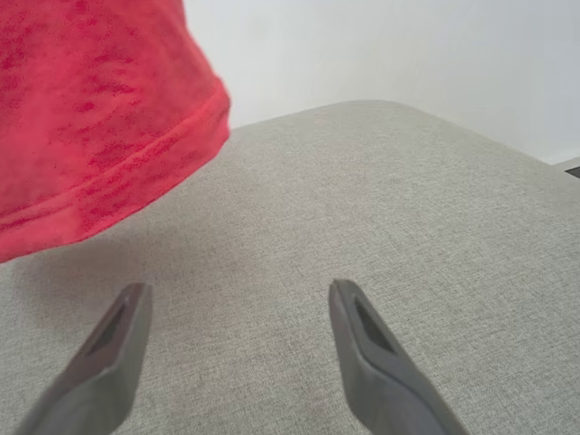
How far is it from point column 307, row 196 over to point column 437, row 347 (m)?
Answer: 0.155m.
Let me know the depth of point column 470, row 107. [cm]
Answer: 78.9cm.
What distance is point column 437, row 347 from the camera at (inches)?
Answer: 8.1in.
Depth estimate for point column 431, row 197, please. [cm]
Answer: 31.5cm.
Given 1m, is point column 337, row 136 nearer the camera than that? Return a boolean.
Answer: True
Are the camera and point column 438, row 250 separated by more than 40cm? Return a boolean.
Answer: False
